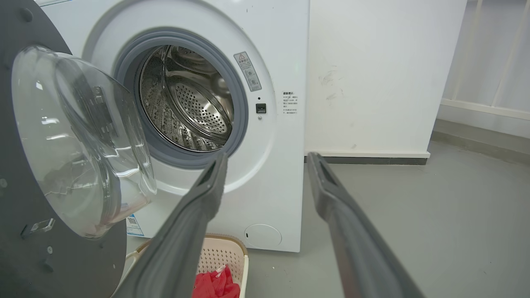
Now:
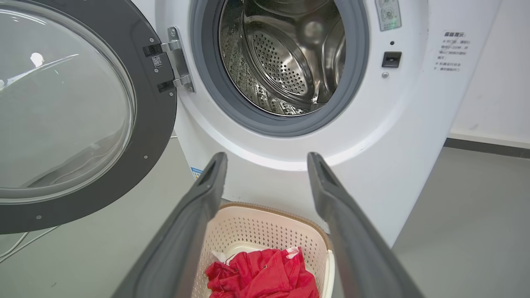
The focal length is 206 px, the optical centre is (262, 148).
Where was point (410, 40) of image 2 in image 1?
[268, 96]
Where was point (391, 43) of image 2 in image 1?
[258, 98]
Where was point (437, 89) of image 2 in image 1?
[289, 125]
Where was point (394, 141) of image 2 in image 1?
[275, 161]
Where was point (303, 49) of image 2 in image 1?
[218, 97]
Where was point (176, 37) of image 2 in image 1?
[99, 93]
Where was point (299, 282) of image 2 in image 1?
[224, 291]
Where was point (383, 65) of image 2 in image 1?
[257, 112]
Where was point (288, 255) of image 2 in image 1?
[217, 275]
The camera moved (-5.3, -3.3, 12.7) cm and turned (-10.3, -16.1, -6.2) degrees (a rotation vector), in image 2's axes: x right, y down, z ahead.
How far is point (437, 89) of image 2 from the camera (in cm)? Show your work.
Match in image 1: (289, 125)
Lens distortion: too large to triangulate
Depth ≈ 27.3 cm
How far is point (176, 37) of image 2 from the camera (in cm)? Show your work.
Match in image 1: (99, 93)
Lens distortion: small
Without the rotation = (99, 93) rotated by (10.3, 16.1, 6.2) degrees = (178, 50)
Disparity in y = 50 − 37 = 13 px
Pixels from centre = 50 − 148 = -98 px
Depth = (focal length × move down − pixels from centre × move ahead) / disparity = (206 × (-3.3) − (-98) × 12.7) / 13 = (-679.8 − (-1244.6)) / 13 = 564.8 / 13 = 43.4 cm
